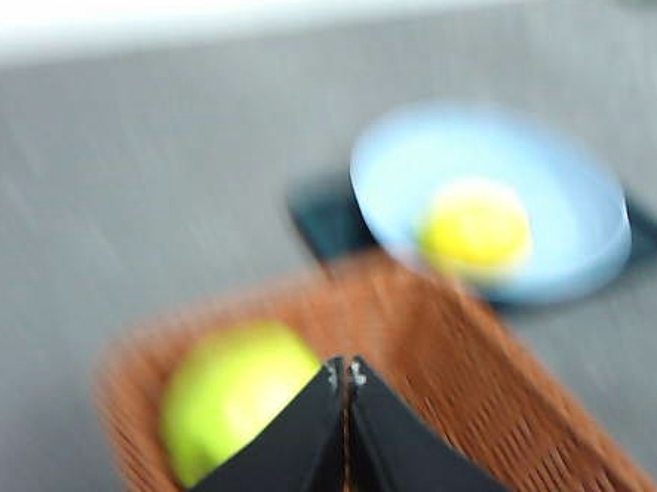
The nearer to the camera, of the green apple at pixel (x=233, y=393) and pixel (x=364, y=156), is the green apple at pixel (x=233, y=393).
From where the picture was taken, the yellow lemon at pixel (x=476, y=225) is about 43.4 centimeters away.
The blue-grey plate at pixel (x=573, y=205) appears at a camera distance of 53.3 centimeters.
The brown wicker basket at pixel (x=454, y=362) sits 36.1 centimeters from the camera.
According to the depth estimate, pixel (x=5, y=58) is 64.4 centimeters from the camera.
